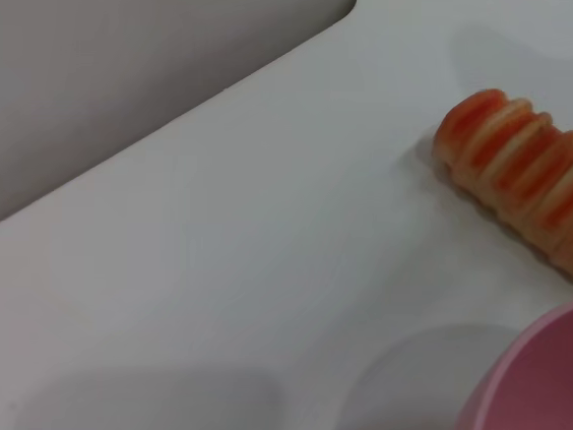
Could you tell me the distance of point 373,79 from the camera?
0.39 meters

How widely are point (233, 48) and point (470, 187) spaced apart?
0.17 meters

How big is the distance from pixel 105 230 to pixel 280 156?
0.337 ft

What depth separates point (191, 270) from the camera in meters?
0.30

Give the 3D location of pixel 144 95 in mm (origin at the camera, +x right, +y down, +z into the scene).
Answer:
(-82, -70, 359)

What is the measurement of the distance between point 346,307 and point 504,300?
7.7 centimetres

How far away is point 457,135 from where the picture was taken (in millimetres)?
330

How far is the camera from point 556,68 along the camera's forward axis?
40.2 cm

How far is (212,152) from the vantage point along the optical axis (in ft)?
1.13

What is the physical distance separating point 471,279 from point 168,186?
0.533 ft

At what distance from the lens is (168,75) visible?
0.36m

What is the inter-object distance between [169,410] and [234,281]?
6.6 cm

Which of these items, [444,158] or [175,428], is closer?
[175,428]

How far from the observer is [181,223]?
31.6 cm

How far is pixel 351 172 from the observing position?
342mm

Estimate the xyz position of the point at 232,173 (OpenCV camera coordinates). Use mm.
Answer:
(-30, -23, 336)

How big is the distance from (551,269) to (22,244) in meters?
0.26

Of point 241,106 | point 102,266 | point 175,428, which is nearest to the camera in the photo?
point 175,428

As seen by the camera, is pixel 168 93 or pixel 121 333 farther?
pixel 168 93

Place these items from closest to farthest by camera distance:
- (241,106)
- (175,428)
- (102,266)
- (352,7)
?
1. (175,428)
2. (102,266)
3. (241,106)
4. (352,7)

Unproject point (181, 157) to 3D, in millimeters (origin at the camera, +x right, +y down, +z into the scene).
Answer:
(-58, -32, 341)

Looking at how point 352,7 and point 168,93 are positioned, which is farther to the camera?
point 352,7

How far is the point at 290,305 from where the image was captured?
29.2cm
